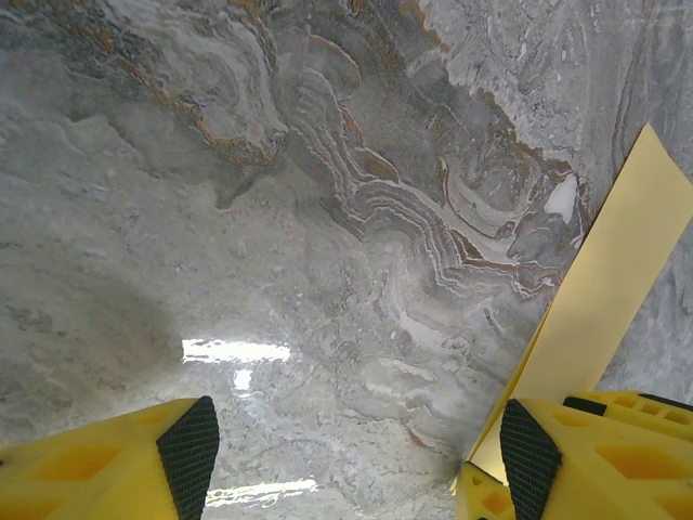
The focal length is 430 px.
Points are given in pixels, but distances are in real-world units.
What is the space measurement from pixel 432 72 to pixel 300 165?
4.5cm

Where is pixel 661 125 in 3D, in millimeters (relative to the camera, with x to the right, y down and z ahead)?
(140, -61, 190)

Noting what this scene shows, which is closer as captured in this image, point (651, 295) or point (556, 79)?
point (556, 79)

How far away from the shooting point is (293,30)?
90 mm

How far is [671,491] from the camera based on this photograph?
2.26 inches

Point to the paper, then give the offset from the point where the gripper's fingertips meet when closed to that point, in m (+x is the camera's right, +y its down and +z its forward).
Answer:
[606,304], offset (0.135, -0.011, 0.133)

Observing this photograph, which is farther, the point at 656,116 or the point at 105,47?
the point at 656,116

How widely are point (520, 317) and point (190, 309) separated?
0.138 meters

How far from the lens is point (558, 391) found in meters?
0.231

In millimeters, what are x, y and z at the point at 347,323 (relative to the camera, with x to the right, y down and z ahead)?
(-1, 19, 128)

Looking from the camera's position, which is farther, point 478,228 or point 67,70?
point 478,228

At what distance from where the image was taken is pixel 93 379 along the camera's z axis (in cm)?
9.3

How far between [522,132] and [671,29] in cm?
9.0

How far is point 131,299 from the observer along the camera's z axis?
9.2cm

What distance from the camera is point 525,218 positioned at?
159mm

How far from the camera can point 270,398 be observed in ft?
0.401

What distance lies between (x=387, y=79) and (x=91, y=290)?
0.273ft

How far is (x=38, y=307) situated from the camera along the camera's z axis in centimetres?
8.2
